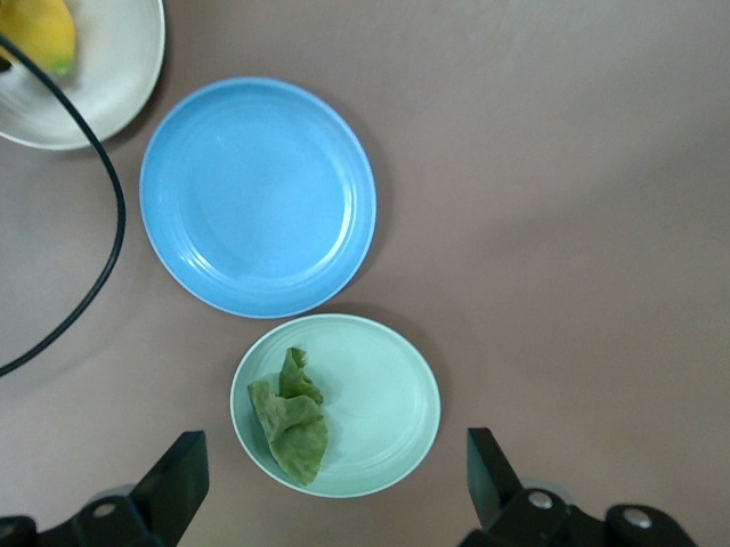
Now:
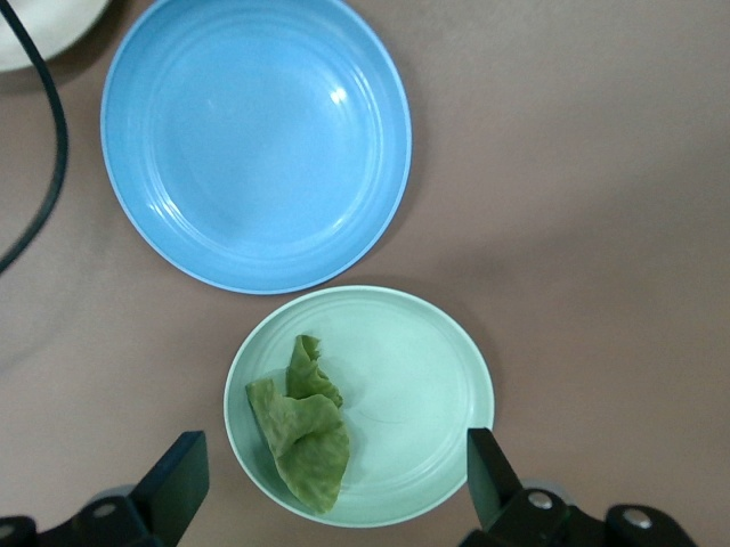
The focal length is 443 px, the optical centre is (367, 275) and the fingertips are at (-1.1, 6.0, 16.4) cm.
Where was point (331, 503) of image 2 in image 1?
[312, 478]
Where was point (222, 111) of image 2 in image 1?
[231, 176]
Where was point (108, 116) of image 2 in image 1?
[145, 184]
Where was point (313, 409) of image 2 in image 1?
[299, 406]
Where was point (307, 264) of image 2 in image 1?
[297, 294]
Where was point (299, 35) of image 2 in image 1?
[289, 120]
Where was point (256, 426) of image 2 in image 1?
[255, 417]
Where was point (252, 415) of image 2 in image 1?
[252, 408]
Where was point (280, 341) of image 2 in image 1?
[274, 352]
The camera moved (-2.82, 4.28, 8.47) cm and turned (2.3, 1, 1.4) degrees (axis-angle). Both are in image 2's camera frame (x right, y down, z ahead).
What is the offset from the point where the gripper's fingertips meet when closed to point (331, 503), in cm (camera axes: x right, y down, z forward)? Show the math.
Same point in image 1: (312, 478)
Lens distortion: small
With the camera's turn undone = (312, 478) rotated by (-2.3, -1, -1.4) degrees = (308, 502)
Parallax in x = 308 - 331 = -23 px
Pixels from centre = 308 - 367 = -59 px
Depth = (focal length * move right - pixels from centre * move ahead) / parallax = (443 * (-2.82) - (-59) * 8.47) / (-23) = (-1249.26 - (-499.73)) / (-23) = -749.53 / (-23) = 32.6 cm
Right of the camera = (x - centre x) * depth / focal length = (331 - 367) * 32.6 / 443 = -2.6 cm
Down from the camera = (y - centre y) * depth / focal length = (503 - 275) * 32.6 / 443 = 16.8 cm
From the fingertips = (right, down, depth) - fingertips = (-2.6, 16.8, 32.6) - (-1.1, 6.0, 16.4) = (-1.5, 10.8, 16.2) cm
Would closing now pinch that exact spot? no
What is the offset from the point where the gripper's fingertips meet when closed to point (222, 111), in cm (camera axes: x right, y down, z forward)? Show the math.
Same point in image 1: (231, 176)
Lens distortion: small
With the camera's turn undone = (231, 176) rotated by (-2.3, -1, -1.4) degrees = (221, 197)
Parallax in y = 197 - 111 = 86 px
Pixels from centre = 197 - 275 = -78 px
Depth = (focal length * move down - pixels from centre * move ahead) / parallax = (443 * 4.28 - (-78) * 8.47) / 86 = (1896.04 - (-660.66)) / 86 = 2556.7 / 86 = 29.7 cm
Right of the camera ~ -9.8 cm
Down from the camera ~ -11.2 cm
From the fingertips = (right, down, depth) - fingertips = (-9.8, -11.2, 29.7) - (-1.1, 6.0, 16.4) = (-8.7, -17.2, 13.3) cm
Would closing now pinch that exact spot? no
